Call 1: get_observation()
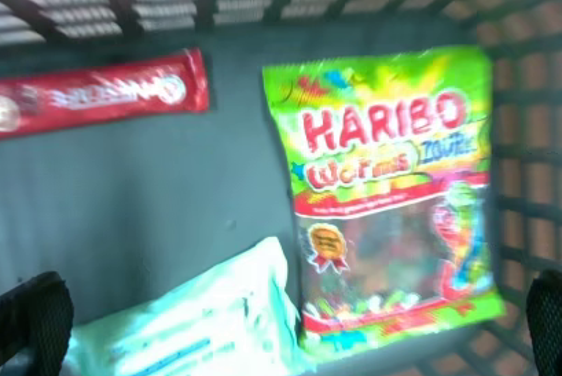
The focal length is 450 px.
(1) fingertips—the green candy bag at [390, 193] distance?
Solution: roughly 176 millimetres
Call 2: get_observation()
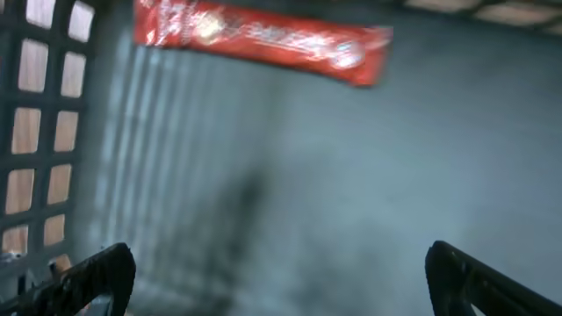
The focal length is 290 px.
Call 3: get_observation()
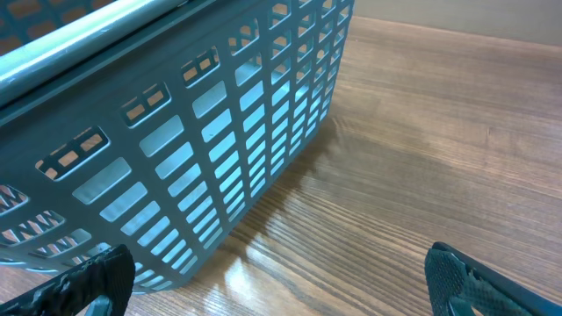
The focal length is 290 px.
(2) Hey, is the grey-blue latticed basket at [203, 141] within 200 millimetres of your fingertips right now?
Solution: yes
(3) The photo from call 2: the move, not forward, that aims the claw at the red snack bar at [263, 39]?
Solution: 11 millimetres to the left / 61 millimetres up
